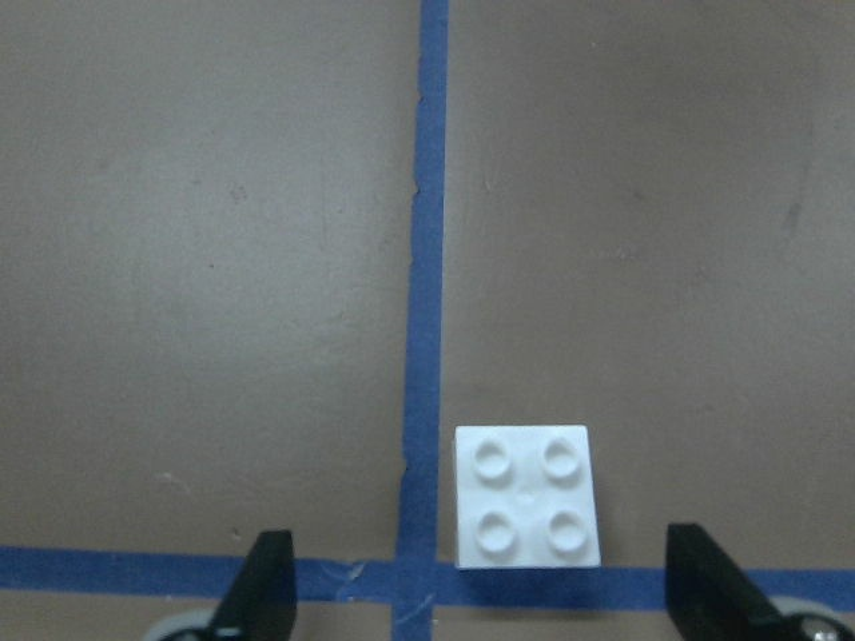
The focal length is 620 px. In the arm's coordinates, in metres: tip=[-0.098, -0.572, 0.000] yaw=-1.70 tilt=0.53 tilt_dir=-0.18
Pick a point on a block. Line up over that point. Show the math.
Block: at (527, 513)
Spot straight below the gripper: (475, 544)
Offset right in the picture ≈ 0.010 m
Offset up in the picture ≈ 0.004 m
Picture right, in the arm's axes = (cos(yaw), sin(yaw)) = (cos(-1.70), sin(-1.70)) = (-0.129, -0.992)
Picture up, in the arm's axes = (-sin(yaw), cos(yaw)) = (0.992, -0.129)
Move = offset right × picture right + offset up × picture up = 0.010 × (-0.129, -0.992) + 0.004 × (0.992, -0.129) = (0.003, -0.010) m
Goal = tip + move = (-0.098, -0.572) + (0.003, -0.010) = (-0.095, -0.582) m
Length of the move = √(0.003² + (-0.010)²) = 0.010 m
Lined up already (within 0.02 m)? 0.010 < 0.02, so yes
